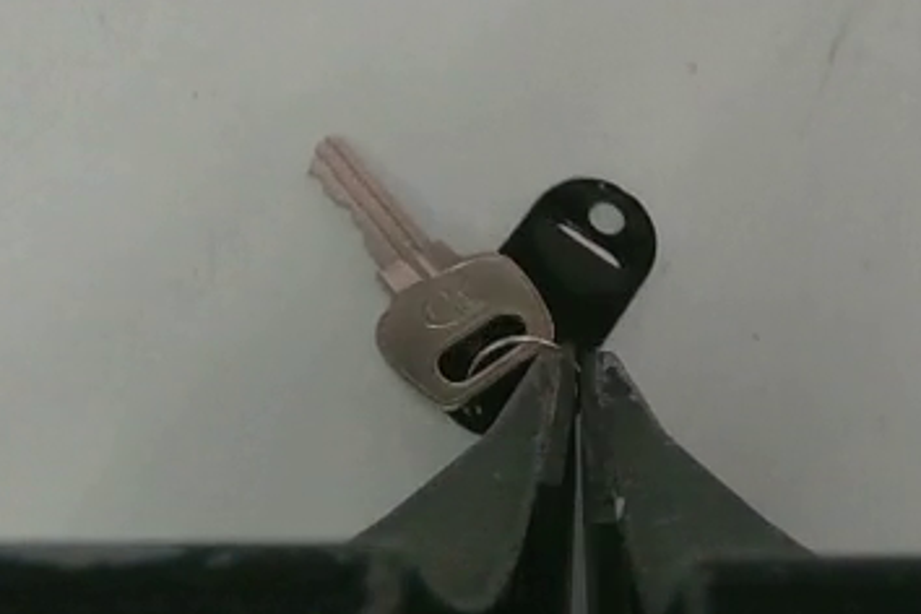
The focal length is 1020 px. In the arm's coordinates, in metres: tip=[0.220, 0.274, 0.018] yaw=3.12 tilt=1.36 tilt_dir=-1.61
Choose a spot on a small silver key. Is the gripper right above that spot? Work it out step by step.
Small silver key: at (448, 295)
Going straight down, the gripper lands at: (572, 398)
Gap right in the image ≈ -0.019 m
Gap up in the image ≈ 0.014 m
Image right, in the arm's axes = (cos(yaw), sin(yaw)) = (cos(3.12), sin(3.12)) = (-1.000, 0.022)
Image up, in the arm's axes = (-sin(yaw), cos(yaw)) = (-0.022, -1.000)
Move = gap right * image right + gap up * image up = -0.019 * (-1.000, 0.022) + 0.014 * (-0.022, -1.000) = (0.019, -0.014) m
New position = tip + move = (0.220, 0.274) + (0.019, -0.014) = (0.239, 0.260) m
Distance to move = sqrt(0.019^2 + (-0.014)^2) = 0.024 m
Lined up (within 0.02 m)? 0.024 >= 0.02, so no
